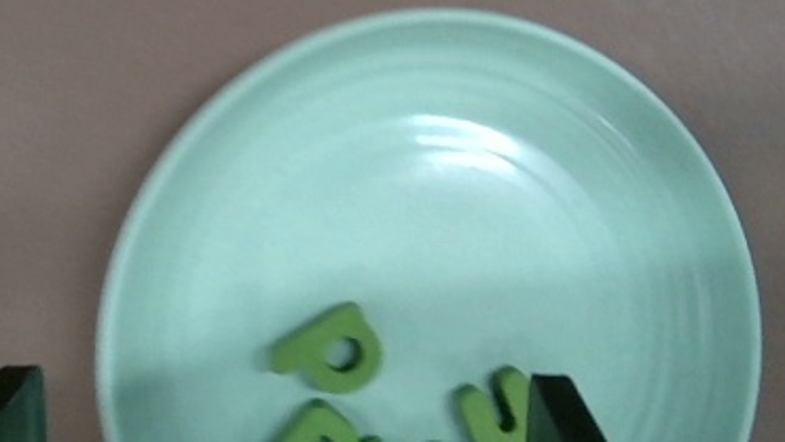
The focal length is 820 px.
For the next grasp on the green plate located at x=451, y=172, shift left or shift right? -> right
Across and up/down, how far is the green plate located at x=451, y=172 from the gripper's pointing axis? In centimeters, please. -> right: 4.6 cm, up: 3.2 cm
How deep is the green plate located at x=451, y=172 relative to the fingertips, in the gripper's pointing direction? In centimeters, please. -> approx. 9.9 cm
